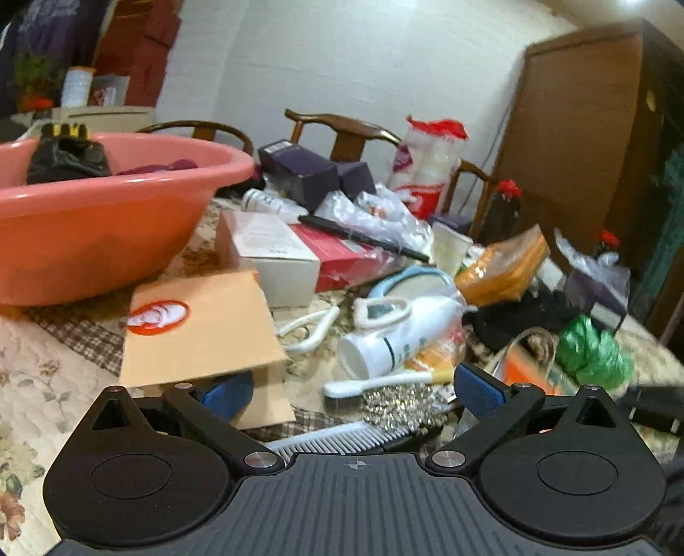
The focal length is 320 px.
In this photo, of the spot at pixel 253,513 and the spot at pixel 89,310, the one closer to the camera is the spot at pixel 253,513.
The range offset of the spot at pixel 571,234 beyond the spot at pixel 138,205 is 0.760 m.
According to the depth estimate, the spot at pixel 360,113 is 1.291 m from the camera.
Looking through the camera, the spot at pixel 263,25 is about 1.082 m away.
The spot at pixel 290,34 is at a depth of 1.109 m.
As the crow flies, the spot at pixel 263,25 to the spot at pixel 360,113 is 0.678 m.
